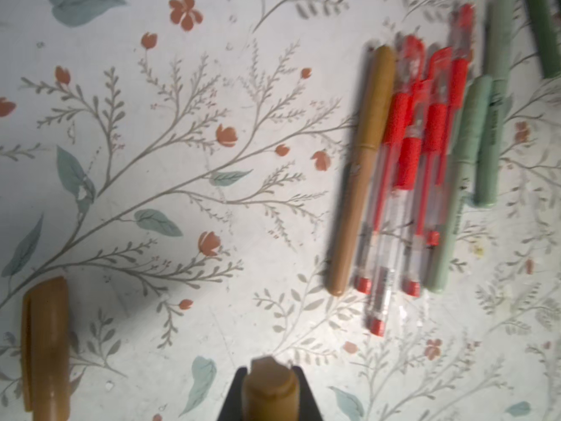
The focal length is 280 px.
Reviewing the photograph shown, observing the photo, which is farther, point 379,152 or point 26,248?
point 379,152

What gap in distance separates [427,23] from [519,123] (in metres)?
0.100

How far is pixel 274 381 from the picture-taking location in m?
0.071

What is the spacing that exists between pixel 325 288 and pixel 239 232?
0.059m

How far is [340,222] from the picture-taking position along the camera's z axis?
0.163 meters

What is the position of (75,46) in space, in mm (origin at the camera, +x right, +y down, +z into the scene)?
(-93, -69, 126)

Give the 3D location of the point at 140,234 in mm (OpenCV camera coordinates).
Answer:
(-67, 11, 133)

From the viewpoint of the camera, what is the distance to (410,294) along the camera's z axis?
178 mm

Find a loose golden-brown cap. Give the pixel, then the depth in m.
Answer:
[45, 352], 0.110 m

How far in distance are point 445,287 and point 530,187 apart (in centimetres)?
10.3

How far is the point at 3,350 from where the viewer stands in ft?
0.371

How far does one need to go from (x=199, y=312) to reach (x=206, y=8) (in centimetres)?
14.4

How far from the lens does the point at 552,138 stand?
0.756ft

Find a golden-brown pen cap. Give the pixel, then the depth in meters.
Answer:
(270, 399), 0.067 meters

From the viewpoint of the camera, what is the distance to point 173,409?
13.5cm

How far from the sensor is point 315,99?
0.542 ft

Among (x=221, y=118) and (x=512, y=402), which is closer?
(x=221, y=118)

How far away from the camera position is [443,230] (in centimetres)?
18.2

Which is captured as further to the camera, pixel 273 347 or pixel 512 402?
pixel 512 402
